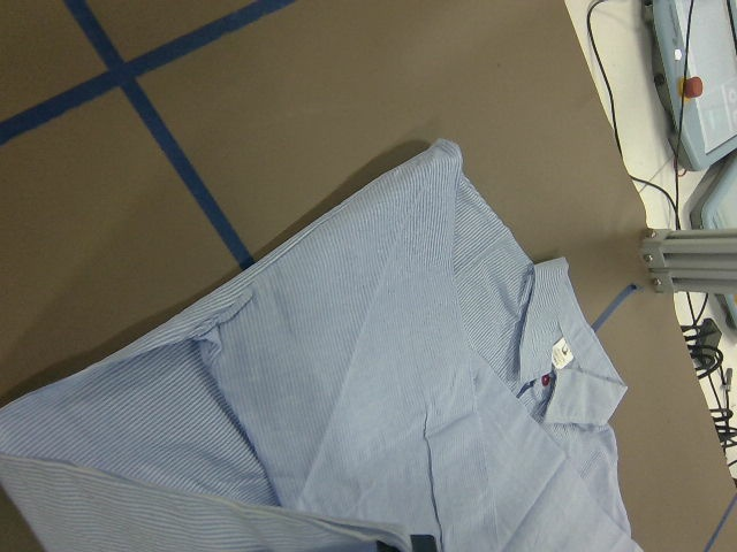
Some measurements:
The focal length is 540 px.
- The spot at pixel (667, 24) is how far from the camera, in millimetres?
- 743 mm
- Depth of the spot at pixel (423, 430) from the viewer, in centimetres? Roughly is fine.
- 43 cm
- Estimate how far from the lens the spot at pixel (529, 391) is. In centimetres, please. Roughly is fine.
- 50 cm
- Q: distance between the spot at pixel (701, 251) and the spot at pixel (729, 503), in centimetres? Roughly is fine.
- 42 cm
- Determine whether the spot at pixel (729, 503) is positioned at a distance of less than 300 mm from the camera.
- no
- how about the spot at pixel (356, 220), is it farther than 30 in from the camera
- no
